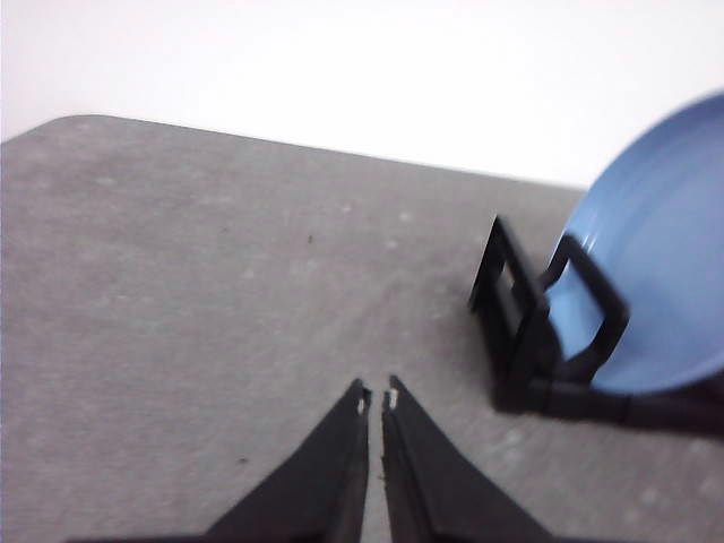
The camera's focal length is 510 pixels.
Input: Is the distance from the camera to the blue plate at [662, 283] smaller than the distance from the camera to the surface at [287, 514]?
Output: No.
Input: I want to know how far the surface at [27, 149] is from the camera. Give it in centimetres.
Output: About 55.5 centimetres.
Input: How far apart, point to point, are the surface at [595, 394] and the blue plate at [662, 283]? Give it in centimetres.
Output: About 8.8 centimetres.
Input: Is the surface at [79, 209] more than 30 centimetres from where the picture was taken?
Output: Yes.
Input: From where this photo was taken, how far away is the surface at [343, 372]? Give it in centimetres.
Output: About 32.2 centimetres.
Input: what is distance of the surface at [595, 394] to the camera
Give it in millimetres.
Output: About 310 millimetres.
